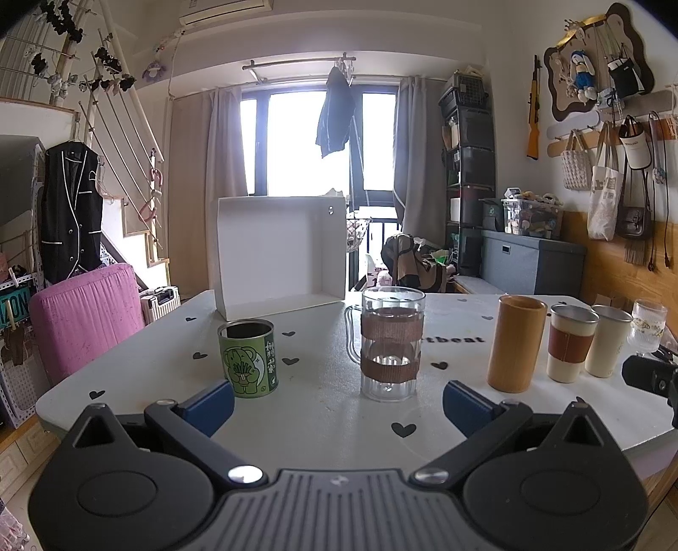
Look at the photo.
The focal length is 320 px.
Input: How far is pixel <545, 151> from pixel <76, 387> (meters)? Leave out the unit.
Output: 2.53
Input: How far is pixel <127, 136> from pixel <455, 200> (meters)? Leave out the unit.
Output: 2.39
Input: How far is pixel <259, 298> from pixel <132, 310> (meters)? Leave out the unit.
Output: 1.18
